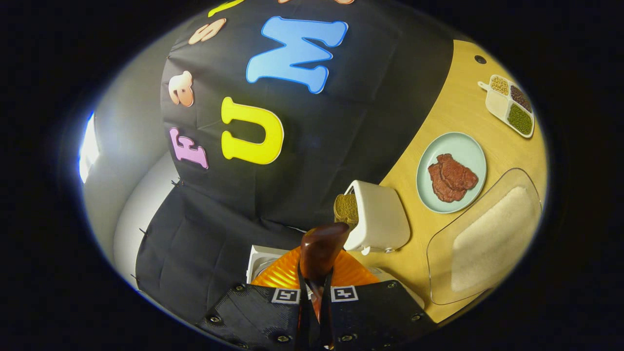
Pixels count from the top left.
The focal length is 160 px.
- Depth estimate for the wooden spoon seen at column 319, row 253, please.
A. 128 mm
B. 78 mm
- B
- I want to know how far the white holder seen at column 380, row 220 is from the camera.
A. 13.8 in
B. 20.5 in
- A
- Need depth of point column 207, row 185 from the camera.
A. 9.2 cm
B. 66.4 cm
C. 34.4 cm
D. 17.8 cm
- B
